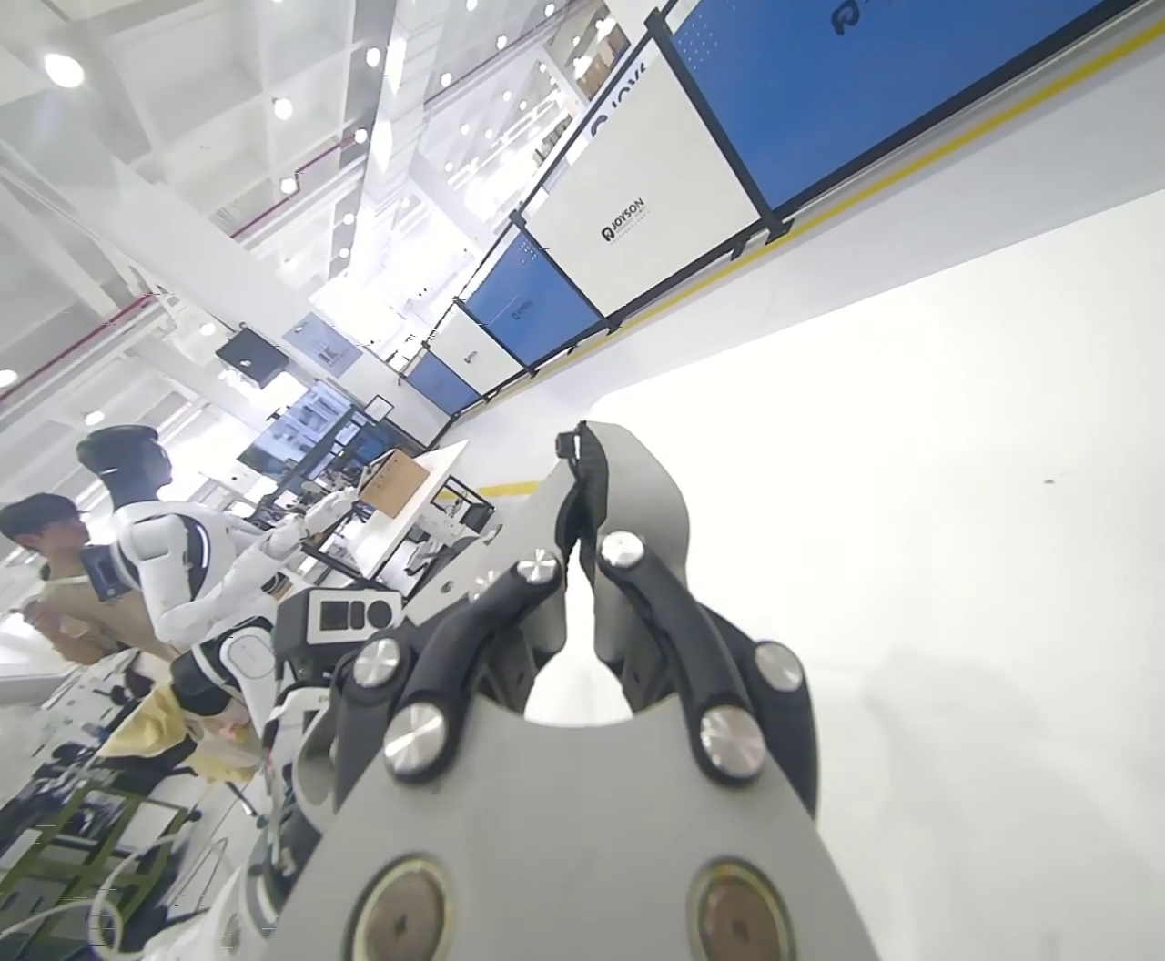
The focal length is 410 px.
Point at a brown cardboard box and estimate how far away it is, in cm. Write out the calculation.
Location: (390, 489)
Edge pixels: (375, 508), (412, 459)
Span in the image = √((412 − 375)² + (508 − 459)²) = 61 px
True span ≈ 23.6 cm
Depth = focal length × true span ÷ span in the image = 410 × 23.6 ÷ 61 = 158.6 cm
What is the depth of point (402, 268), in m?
5.084
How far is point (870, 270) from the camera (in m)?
1.463
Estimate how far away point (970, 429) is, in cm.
24.9
